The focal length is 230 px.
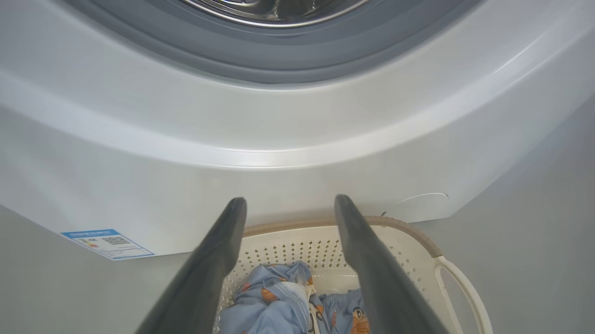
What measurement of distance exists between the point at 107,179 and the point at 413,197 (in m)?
0.345

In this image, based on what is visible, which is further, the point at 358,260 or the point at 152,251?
the point at 152,251

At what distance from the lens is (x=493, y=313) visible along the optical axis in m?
0.326

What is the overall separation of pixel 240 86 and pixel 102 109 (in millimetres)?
97

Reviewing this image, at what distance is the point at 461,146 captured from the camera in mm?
232

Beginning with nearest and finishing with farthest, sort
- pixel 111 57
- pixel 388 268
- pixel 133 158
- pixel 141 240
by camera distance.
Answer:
1. pixel 388 268
2. pixel 111 57
3. pixel 133 158
4. pixel 141 240

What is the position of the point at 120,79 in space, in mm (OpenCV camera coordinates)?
(-112, -53, 144)

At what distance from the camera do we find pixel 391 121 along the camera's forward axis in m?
0.211

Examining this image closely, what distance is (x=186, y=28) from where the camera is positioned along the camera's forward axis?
14.5cm

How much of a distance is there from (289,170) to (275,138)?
0.036m

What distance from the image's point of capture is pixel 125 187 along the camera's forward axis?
0.208m

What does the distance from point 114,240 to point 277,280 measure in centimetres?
21.9

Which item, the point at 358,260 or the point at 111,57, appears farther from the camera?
the point at 111,57

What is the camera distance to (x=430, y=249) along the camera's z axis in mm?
255

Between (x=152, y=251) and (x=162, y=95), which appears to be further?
(x=152, y=251)

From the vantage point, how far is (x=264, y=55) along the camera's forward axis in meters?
0.161

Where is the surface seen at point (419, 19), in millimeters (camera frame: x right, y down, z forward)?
(81, -93, 148)

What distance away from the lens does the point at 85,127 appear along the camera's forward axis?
16.1 cm

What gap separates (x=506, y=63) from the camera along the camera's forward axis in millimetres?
172

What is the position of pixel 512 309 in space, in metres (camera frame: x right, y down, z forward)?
(0.330, 0.225, 0.329)

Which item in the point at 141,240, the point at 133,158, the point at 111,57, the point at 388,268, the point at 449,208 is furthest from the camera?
the point at 449,208

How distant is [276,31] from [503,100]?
19.3 centimetres

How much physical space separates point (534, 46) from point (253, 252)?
34.3 cm
